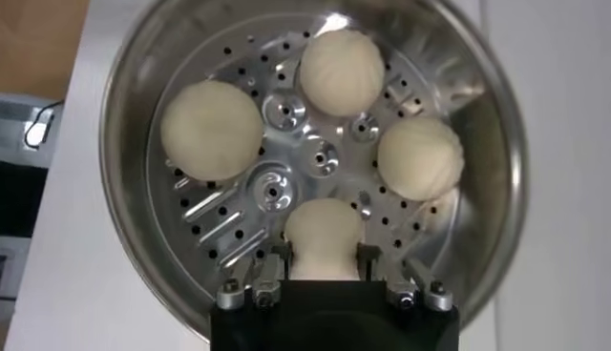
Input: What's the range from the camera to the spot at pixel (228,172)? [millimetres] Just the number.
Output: 232
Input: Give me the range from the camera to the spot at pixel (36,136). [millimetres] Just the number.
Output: 844
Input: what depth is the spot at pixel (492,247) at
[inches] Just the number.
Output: 8.7
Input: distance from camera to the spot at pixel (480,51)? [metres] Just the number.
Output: 0.244
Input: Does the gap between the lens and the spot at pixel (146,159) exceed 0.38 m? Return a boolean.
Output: False
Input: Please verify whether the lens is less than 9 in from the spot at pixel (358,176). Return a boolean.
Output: False
